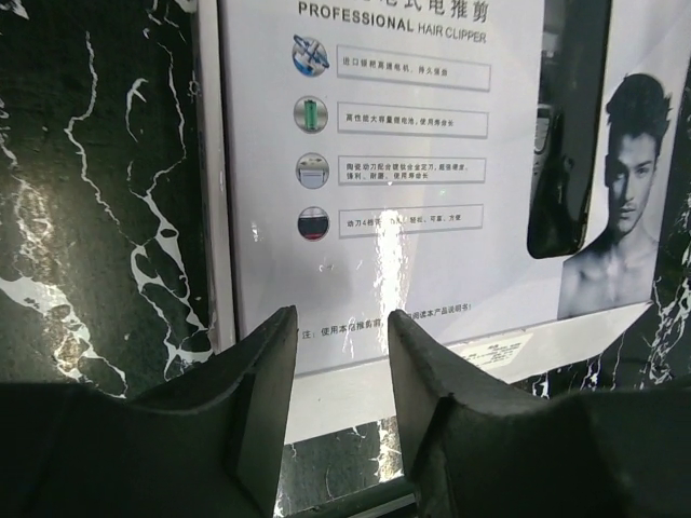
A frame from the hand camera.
**Question:** Tell me how far into the scene pixel (x=355, y=241) sits, measured from the camera.
**Answer:** approx. 17.4 centimetres

**Question:** Compute the depth of pixel (x=431, y=290) in camera coordinates.
**Answer:** approx. 19.7 centimetres

**Question:** Please report the distance between the lens and pixel (x=449, y=269).
**Answer:** approx. 19.8 centimetres

**Question:** Is pixel (x=112, y=167) farther from the camera than pixel (x=253, y=457), or is it the other way around?
**Answer:** pixel (x=112, y=167)

**Question:** How far is pixel (x=92, y=141) from pixel (x=431, y=290)?
**Answer:** approx. 16.7 centimetres

**Question:** What depth would a depth sensor at the camera report for pixel (x=129, y=108)?
**Answer:** approx. 18.8 centimetres

**Question:** Please report the distance between the lens and pixel (x=92, y=141).
**Answer:** approx. 18.6 centimetres

